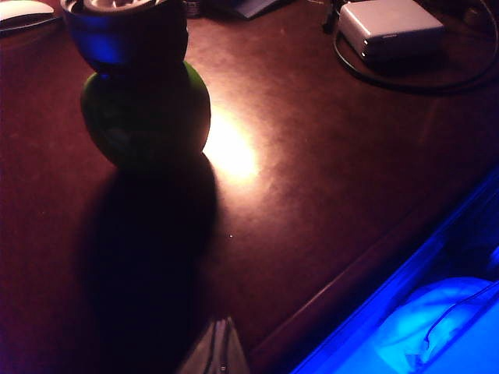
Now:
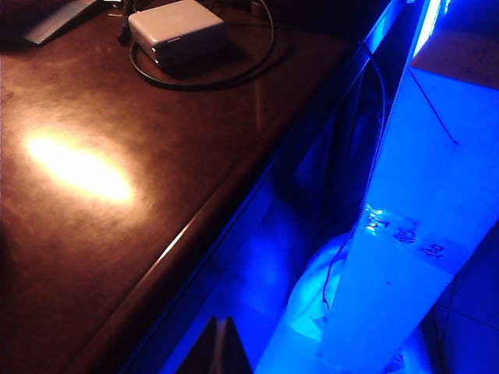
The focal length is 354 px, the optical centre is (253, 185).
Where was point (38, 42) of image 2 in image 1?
[248, 16]
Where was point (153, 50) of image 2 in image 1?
[365, 42]
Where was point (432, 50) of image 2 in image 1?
out of view
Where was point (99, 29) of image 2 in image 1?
[303, 13]
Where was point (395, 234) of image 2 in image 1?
out of view
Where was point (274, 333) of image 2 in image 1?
[358, 350]
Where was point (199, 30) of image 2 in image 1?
[417, 31]
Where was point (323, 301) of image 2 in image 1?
[425, 339]
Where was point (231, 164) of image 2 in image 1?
[438, 178]
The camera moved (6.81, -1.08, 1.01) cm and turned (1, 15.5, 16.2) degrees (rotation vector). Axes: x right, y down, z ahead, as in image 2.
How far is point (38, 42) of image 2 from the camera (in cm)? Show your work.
In image 1: (248, 16)
Lens distortion: small
Corrected for the turn = (248, 16) rotated by (-1, -15.5, -16.2) degrees = (101, 36)
Disparity in x = 101 - 38 = 63 px
Pixels from centre = 101 - 253 = -152 px
Depth = (focal length × move right - pixels from centre × move ahead) / disparity = (354 × 6.81 - (-152) × 1.01) / 63 = (2410.74 - (-153.52)) / 63 = 2564.26 / 63 = 40.7 cm
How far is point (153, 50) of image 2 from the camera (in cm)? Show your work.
In image 1: (365, 42)
Lens distortion: small
Corrected for the turn = (365, 42) rotated by (-1, -15.5, -16.2) degrees = (225, 42)
Disparity in x = 225 - 153 = 72 px
Pixels from centre = 225 - 253 = -28 px
Depth = (focal length × move right - pixels from centre × move ahead) / disparity = (354 × 6.81 - (-28) × 1.01) / 72 = (2410.74 - (-28.28)) / 72 = 2439.02 / 72 = 33.9 cm
